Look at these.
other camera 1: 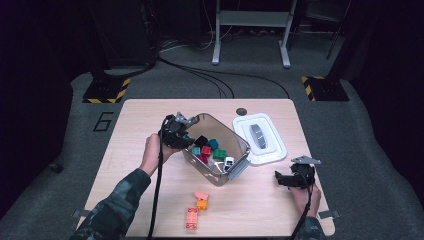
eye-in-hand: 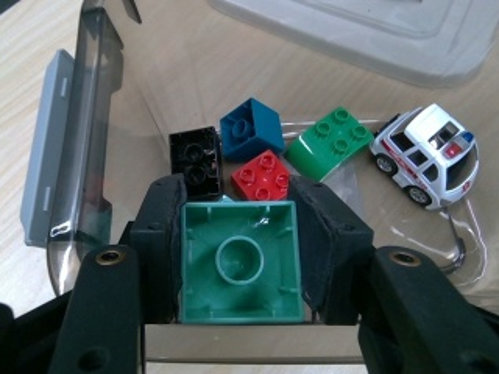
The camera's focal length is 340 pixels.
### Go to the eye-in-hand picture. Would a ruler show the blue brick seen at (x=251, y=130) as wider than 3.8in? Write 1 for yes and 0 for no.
0

